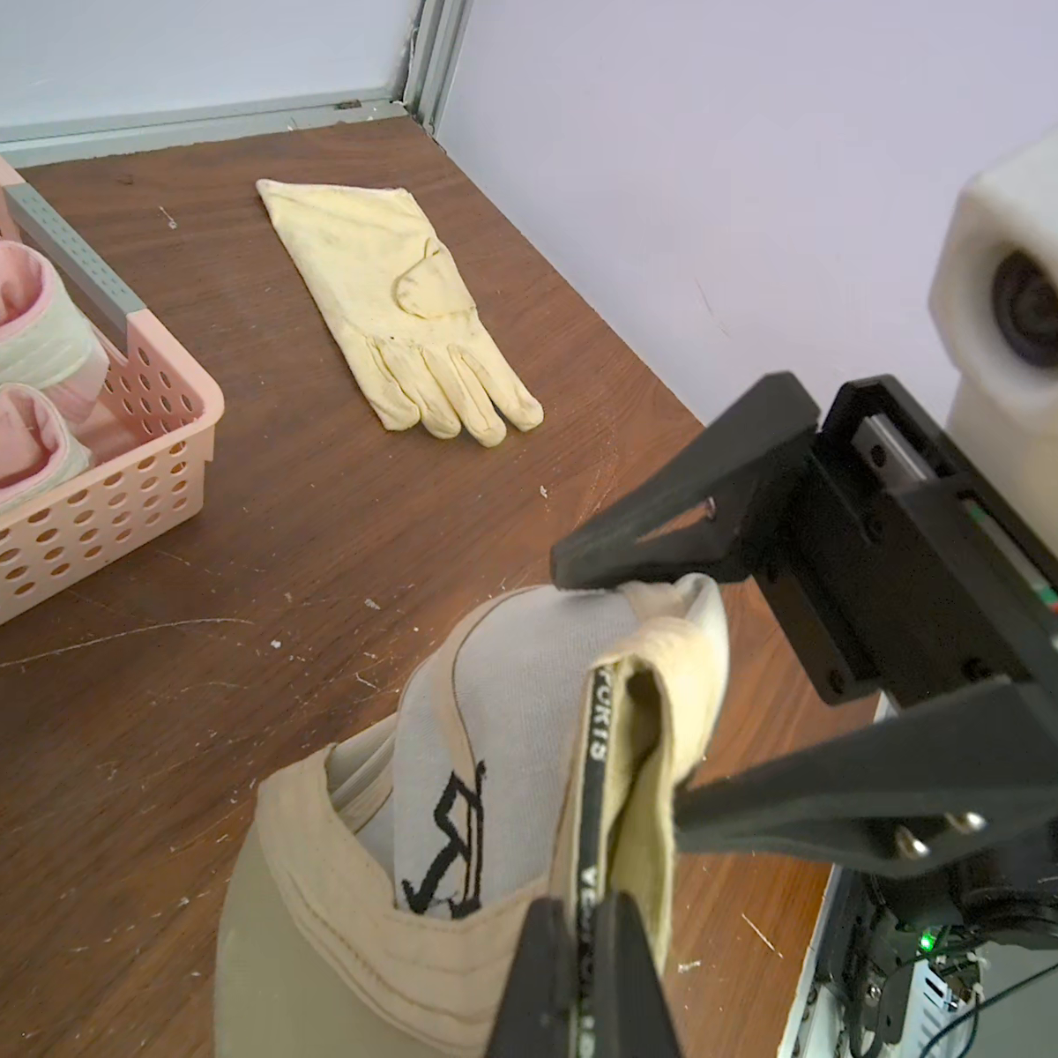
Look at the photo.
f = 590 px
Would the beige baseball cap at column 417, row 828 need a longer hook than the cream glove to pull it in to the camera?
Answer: no
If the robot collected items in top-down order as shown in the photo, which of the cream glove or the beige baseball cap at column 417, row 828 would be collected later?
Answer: the beige baseball cap
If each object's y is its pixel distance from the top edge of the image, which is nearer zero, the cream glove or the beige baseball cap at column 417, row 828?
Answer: the cream glove
